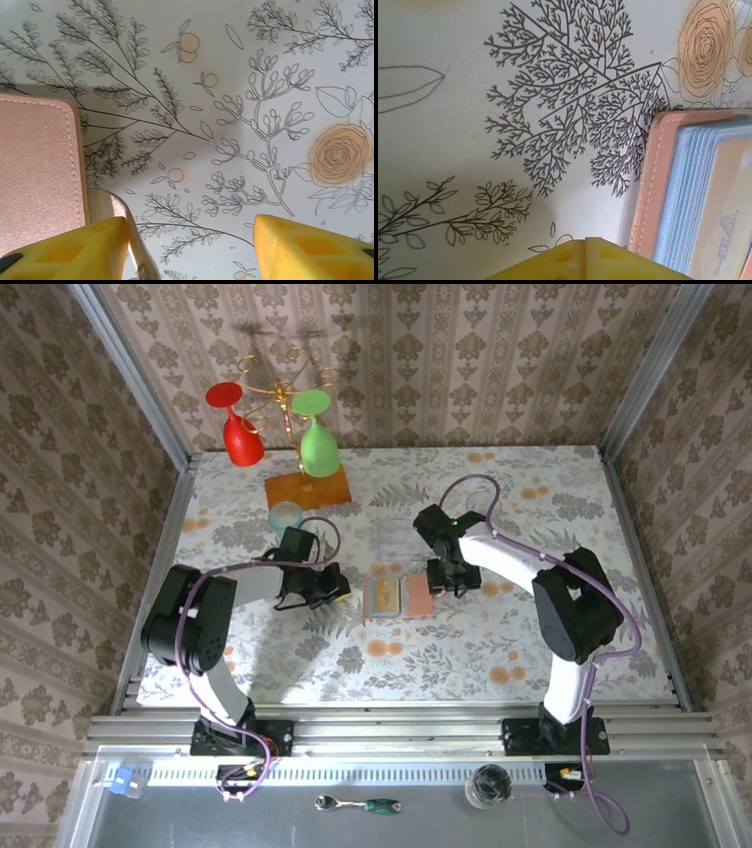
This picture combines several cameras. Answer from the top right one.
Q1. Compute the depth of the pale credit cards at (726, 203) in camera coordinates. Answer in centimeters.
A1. 12.7 cm.

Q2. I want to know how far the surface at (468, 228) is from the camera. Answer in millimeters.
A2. 81 mm.

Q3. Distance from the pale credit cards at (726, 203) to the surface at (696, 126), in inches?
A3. 1.6 in.

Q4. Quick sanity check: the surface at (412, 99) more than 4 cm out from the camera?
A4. Yes.

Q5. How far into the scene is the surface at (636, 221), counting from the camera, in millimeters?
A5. 117 mm.

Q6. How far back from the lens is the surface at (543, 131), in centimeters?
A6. 8.6 cm.

